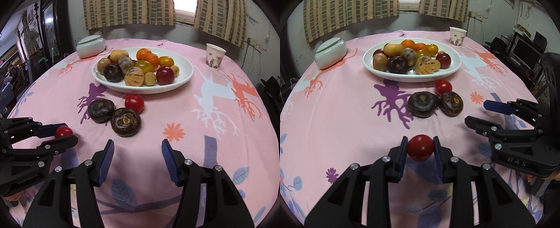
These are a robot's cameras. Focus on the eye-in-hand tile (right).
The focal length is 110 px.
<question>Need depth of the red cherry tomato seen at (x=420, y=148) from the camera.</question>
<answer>Roughly 10.4 cm</answer>
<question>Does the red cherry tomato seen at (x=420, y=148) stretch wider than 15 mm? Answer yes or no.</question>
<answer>Yes</answer>
